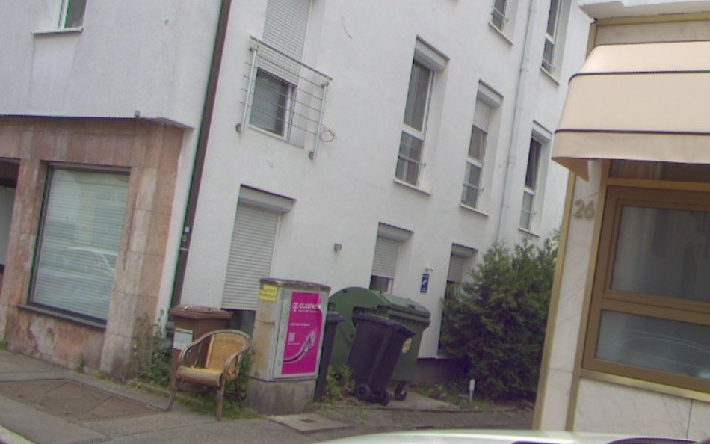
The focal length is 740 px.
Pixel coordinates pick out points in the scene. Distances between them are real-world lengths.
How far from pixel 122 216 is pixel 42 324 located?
170 cm

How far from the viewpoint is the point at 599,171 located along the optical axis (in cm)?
521

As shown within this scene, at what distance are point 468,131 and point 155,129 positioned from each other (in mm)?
6308

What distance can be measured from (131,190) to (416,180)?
540 centimetres

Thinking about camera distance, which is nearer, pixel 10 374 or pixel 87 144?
pixel 10 374

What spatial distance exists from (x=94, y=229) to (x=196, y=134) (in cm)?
177

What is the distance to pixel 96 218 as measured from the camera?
364 inches

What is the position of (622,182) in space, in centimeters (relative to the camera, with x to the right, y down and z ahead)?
(190, -27, 508)

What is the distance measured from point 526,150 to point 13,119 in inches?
366

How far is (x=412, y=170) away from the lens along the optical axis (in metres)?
12.9

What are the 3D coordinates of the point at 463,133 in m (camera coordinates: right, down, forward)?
(1.97, -1.50, 13.14)

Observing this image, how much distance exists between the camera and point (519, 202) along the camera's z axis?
15.1m

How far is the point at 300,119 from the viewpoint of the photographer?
10172mm

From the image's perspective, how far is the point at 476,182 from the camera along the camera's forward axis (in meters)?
14.6

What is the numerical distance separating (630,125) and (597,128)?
0.20m

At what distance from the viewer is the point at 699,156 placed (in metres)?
4.02

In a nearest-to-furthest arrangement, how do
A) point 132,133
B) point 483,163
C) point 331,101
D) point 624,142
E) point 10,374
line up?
point 624,142, point 10,374, point 132,133, point 331,101, point 483,163

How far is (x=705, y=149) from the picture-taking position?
4002 mm

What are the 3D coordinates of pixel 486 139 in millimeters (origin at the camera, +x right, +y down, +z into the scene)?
(2589, -1539, 14352)

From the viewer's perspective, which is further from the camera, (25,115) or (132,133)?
(25,115)

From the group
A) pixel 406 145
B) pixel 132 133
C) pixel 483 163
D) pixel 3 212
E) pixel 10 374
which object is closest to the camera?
pixel 10 374

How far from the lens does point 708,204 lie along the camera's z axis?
4.67m

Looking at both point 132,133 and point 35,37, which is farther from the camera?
point 35,37
